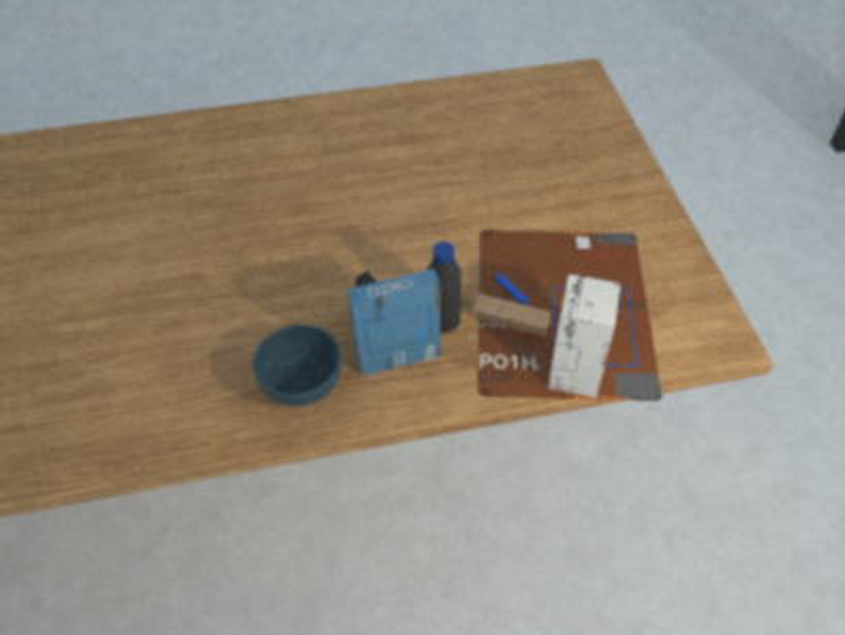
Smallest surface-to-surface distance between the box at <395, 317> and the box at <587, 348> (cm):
15.9 cm
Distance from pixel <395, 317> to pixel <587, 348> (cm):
25.2 cm
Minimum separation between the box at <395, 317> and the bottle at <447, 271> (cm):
1.9 cm
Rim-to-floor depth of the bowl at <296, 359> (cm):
5.3 cm
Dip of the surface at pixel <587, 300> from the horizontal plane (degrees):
0 degrees
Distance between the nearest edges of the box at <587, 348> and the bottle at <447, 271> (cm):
14.5 cm
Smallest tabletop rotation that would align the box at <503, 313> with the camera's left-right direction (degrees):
20 degrees
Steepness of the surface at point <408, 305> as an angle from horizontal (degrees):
90 degrees
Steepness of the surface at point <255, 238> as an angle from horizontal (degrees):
0 degrees
